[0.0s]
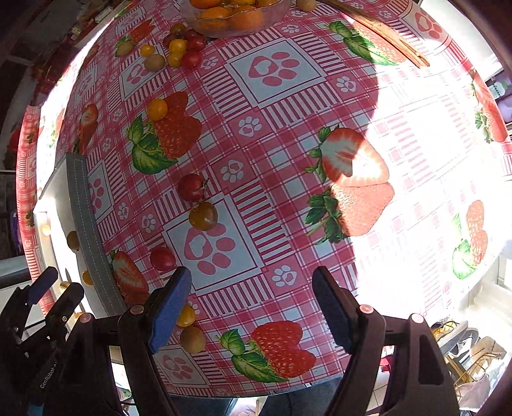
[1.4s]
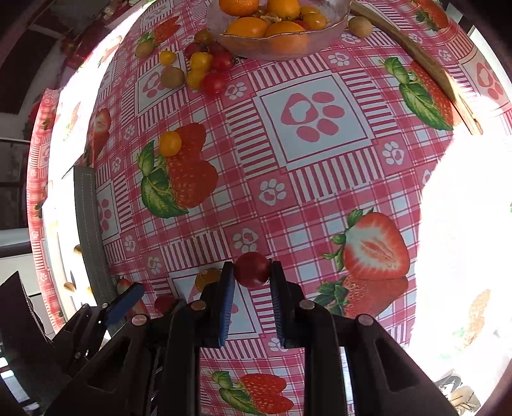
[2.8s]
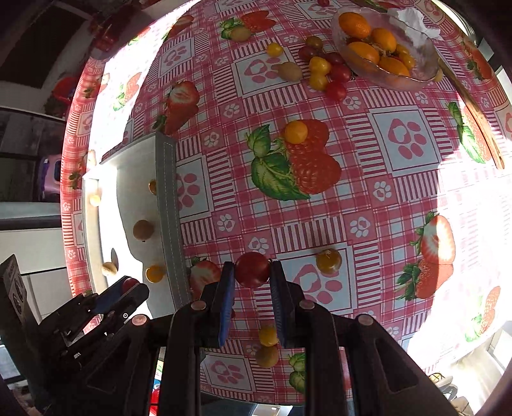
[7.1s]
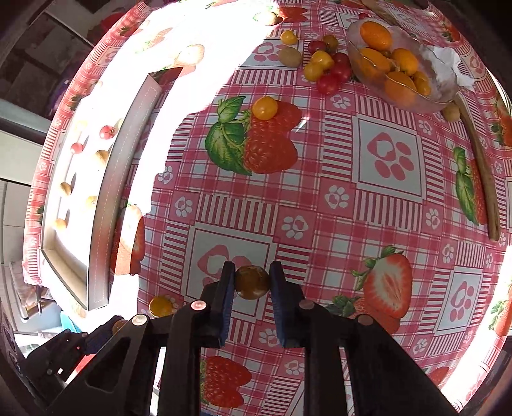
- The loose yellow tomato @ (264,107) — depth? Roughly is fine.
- Depth: 145 mm.
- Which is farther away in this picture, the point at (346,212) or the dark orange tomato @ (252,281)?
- The point at (346,212), I'd say.
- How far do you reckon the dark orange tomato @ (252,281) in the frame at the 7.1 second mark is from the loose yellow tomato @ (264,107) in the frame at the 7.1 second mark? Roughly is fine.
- Straight line: 134 mm.
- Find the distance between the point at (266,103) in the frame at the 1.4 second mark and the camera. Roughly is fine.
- I'd estimate 136 mm.
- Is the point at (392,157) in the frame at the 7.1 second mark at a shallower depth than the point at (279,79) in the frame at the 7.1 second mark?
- Yes
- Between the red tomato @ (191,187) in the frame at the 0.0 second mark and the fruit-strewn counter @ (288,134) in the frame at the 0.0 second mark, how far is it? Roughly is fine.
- About 87 mm.
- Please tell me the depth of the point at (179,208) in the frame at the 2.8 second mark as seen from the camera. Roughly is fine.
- I'd say 217 mm.
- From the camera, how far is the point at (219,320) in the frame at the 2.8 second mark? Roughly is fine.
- Approximately 70 mm.
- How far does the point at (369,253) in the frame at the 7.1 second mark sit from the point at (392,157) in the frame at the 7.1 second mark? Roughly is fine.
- It's about 86 mm.
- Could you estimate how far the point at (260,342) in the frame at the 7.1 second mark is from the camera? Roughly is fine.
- It's 143 mm away.
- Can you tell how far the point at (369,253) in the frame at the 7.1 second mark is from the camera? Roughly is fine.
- Around 131 mm.
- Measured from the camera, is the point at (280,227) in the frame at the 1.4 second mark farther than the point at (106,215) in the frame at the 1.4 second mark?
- No
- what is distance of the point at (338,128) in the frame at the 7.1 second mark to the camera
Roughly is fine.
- Looks like 145 mm.
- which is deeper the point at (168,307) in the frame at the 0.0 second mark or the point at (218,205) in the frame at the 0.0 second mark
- That would be the point at (218,205) in the frame at the 0.0 second mark.
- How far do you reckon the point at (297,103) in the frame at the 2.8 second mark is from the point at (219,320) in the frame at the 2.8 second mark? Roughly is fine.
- My estimate is 200 mm.
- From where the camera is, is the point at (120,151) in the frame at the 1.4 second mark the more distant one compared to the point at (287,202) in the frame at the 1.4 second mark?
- Yes
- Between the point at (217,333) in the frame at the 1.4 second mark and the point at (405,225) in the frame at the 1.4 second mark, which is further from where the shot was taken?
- The point at (405,225) in the frame at the 1.4 second mark, by depth.
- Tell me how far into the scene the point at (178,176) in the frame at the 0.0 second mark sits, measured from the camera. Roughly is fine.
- That's 165 mm.
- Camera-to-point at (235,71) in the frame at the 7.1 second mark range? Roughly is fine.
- Maybe 174 mm.
